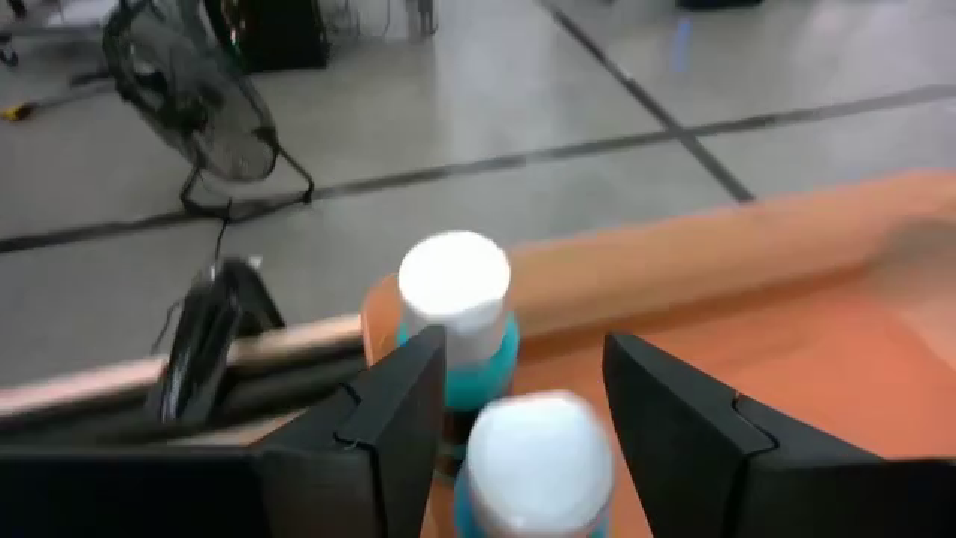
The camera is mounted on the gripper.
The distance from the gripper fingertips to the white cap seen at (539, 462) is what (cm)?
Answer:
2.9 cm
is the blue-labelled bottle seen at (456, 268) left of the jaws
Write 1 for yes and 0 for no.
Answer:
1
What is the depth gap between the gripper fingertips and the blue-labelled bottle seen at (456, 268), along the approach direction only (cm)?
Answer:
1.2 cm
